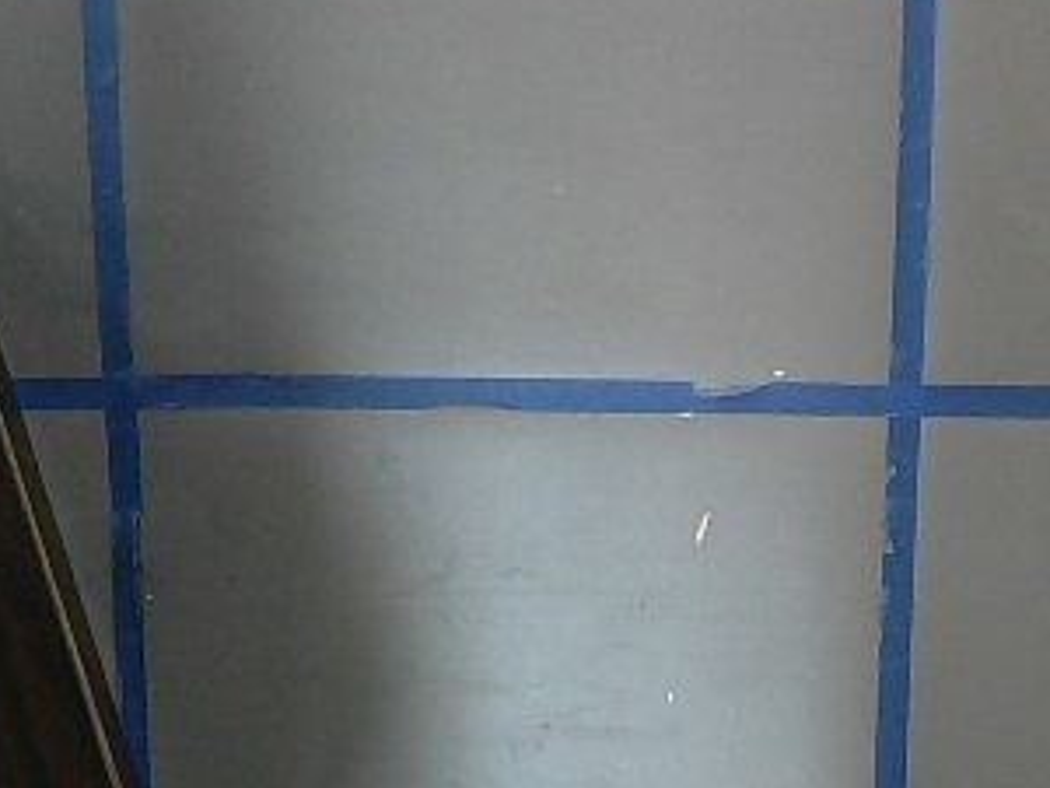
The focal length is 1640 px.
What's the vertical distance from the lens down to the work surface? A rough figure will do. roughly 486 millimetres
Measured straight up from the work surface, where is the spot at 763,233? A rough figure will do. roughly 0 millimetres
